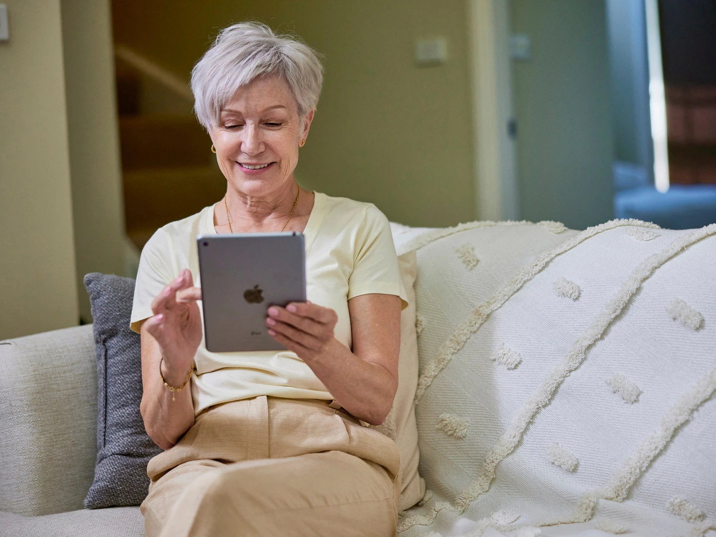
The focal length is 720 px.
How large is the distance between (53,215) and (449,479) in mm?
1364

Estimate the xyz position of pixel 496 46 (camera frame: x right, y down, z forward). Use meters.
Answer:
(0.70, -1.12, 3.62)

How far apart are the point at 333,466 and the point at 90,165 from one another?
1718 mm

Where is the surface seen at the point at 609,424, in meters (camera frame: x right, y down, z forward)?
(0.44, 0.27, 1.26)

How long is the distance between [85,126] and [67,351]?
1.14 meters

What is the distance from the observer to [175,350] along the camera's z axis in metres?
1.14

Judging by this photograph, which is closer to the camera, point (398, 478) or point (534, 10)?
point (398, 478)

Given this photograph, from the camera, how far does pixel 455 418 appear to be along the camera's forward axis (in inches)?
56.5

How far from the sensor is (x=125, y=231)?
396cm

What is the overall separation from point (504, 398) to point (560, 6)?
3.05 meters

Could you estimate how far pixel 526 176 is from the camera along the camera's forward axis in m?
3.85

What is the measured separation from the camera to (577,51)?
393cm

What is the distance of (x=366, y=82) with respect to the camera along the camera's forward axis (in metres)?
3.87

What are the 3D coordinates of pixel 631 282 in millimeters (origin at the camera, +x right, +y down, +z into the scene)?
(494, 25, 1305)

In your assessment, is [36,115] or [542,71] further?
[542,71]

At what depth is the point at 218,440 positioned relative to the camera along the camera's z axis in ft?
4.04

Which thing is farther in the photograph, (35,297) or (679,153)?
(679,153)

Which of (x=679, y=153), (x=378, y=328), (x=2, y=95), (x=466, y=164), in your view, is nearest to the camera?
(x=378, y=328)

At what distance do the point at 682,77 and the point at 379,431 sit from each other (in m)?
3.64

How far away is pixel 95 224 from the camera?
2.55 metres

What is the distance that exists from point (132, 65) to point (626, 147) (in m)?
3.61

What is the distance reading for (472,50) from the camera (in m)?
3.62

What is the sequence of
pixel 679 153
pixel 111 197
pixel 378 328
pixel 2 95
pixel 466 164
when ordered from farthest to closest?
pixel 679 153 → pixel 466 164 → pixel 111 197 → pixel 2 95 → pixel 378 328
